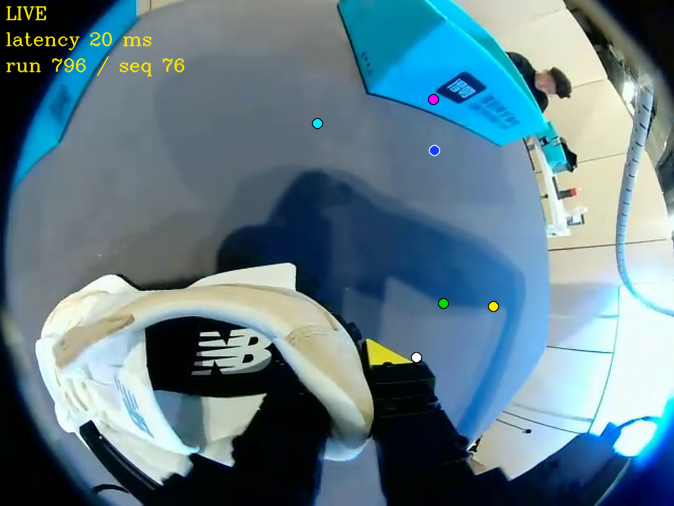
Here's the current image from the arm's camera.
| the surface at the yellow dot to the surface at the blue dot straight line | 26.2 cm. |
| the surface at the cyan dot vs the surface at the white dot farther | The surface at the white dot. |
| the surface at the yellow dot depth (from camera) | 30.9 cm. |
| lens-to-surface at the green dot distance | 24.8 cm. |
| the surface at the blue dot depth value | 25.7 cm. |
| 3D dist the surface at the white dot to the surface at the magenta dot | 33.0 cm. |
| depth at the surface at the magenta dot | 22.8 cm. |
